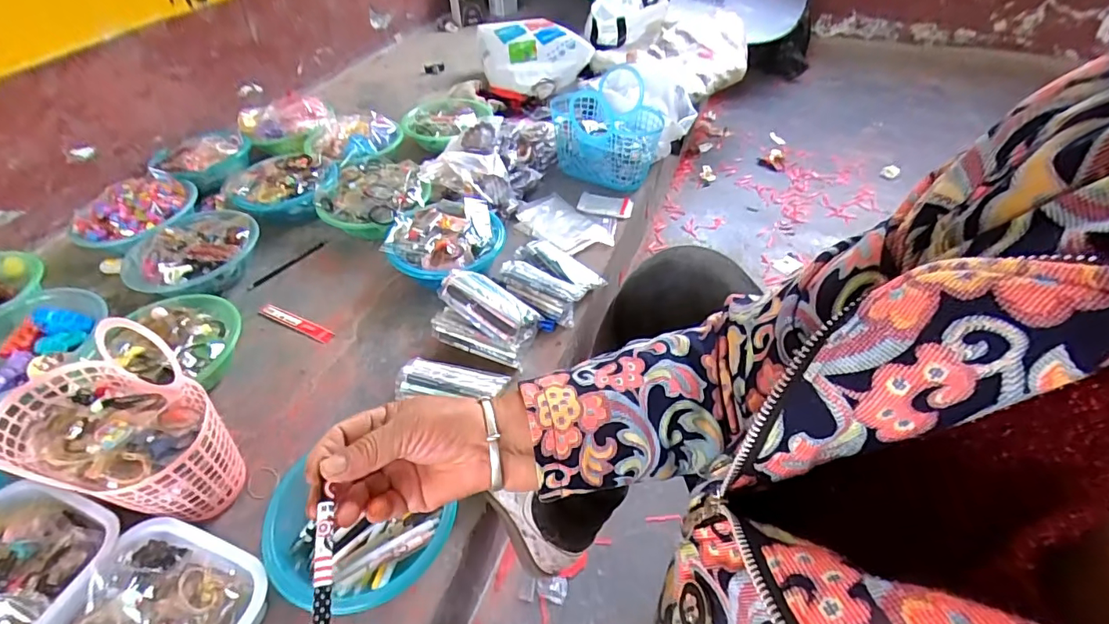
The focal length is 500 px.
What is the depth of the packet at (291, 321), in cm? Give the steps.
Endpoints: (261, 307), (331, 338)
Actual size ≈ 14.2 cm
Apparent size = √((331 - 261)² + (338 - 307)²) = 77 px
Distance = focal length · actual size / apparent size = 500 · 14.2 / 77 = 92.2 cm
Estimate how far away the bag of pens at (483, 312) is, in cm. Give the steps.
Endpoints: (445, 277), (531, 338)
Actual size ≈ 18.0 cm
Apparent size = √((531 - 445)² + (338 - 277)²) = 105 px
Distance = focal length · actual size / apparent size = 500 · 18.0 / 105 = 85.7 cm
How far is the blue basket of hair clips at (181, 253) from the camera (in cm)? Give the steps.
Endpoints: (123, 258), (253, 251)
Actual size ≈ 26.2 cm
Apparent size = √((253 - 123)² + (258 - 251)²) = 130 px
Distance = focal length · actual size / apparent size = 500 · 26.2 / 130 = 100.8 cm
